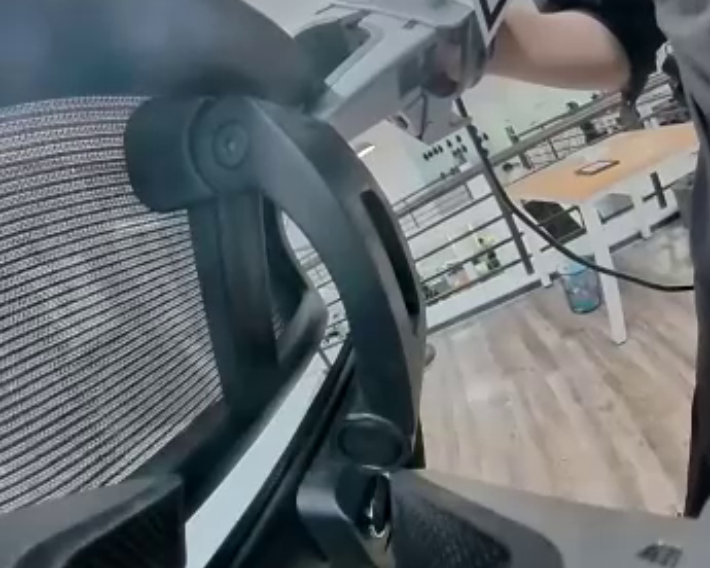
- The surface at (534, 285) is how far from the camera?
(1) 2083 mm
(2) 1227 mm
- (1)
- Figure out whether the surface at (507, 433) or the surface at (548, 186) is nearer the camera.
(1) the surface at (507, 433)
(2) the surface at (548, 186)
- (1)
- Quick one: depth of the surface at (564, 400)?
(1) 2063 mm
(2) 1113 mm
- (2)
